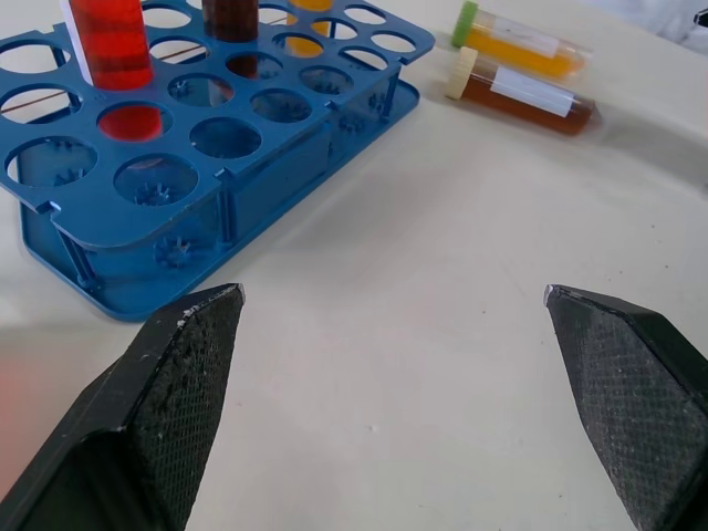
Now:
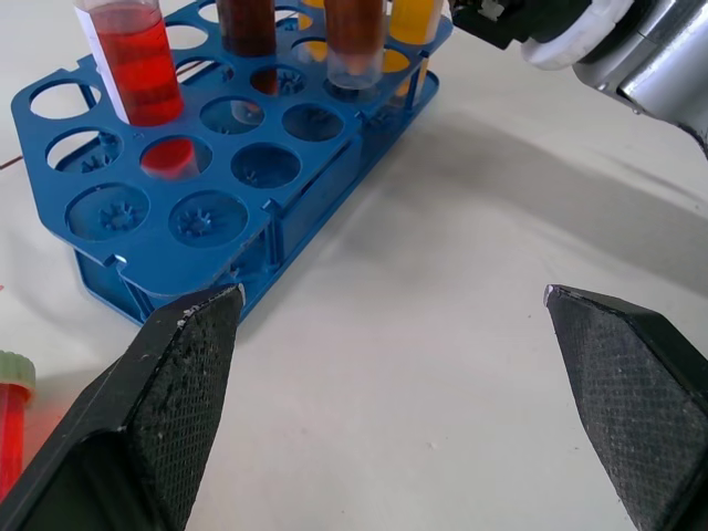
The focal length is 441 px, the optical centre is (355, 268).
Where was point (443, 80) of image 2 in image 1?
[422, 95]
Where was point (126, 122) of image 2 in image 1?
[90, 84]
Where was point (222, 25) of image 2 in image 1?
[205, 12]
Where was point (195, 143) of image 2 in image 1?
[158, 111]
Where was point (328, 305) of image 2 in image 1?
[277, 289]
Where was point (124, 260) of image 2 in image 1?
[59, 208]
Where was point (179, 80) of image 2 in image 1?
[154, 54]
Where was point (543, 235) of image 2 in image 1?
[509, 244]
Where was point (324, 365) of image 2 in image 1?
[264, 347]
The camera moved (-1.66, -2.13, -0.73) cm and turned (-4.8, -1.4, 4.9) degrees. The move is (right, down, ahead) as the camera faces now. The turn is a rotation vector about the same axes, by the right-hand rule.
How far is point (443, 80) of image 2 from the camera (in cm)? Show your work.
Match in image 1: (422, 95)
Lens distortion: small
Corrected for the turn = (422, 95) rotated by (4.8, 1.4, -4.9) degrees = (419, 44)
Disparity in y = 44 - 80 = -36 px
Pixels from centre = 44 - 268 = -224 px
Depth = (focal length · move down - pixels from centre · move ahead) / disparity = (441 · (-2.13) - (-224) · (-0.73)) / (-36) = (-939.33 - 163.52) / (-36) = -1102.85 / (-36) = 30.6 cm
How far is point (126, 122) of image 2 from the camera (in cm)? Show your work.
Match in image 1: (90, 84)
Lens distortion: small
Corrected for the turn = (90, 84) rotated by (4.8, 1.4, -4.9) degrees = (78, 66)
Disparity in y = 66 - 122 = -56 px
Pixels from centre = 66 - 268 = -202 px
Depth = (focal length · move down - pixels from centre · move ahead) / disparity = (441 · (-2.13) - (-202) · (-0.73)) / (-56) = (-939.33 - 147.46) / (-56) = -1086.79 / (-56) = 19.4 cm
